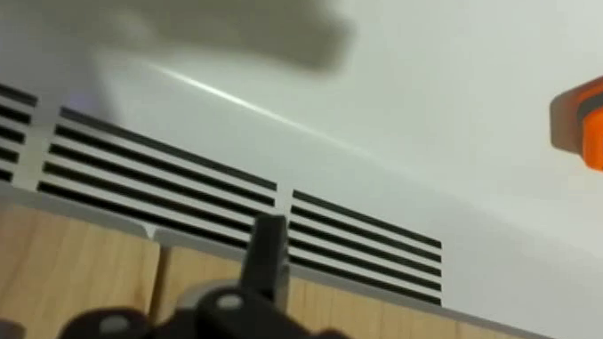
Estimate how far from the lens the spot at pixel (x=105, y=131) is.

22.2 centimeters

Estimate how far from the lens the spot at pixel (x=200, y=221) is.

23.1 centimeters

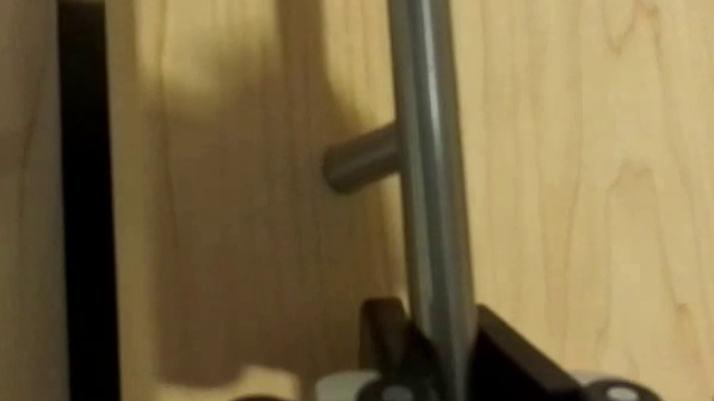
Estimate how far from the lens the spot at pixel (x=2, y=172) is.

20.7 centimeters

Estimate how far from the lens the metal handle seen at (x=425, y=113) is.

15.8 centimeters

